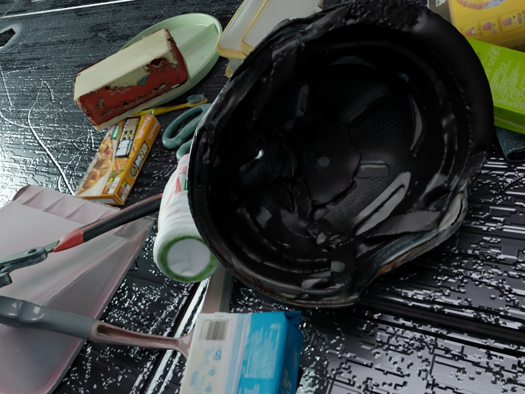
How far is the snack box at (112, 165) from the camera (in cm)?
72.6
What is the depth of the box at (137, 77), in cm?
75.4
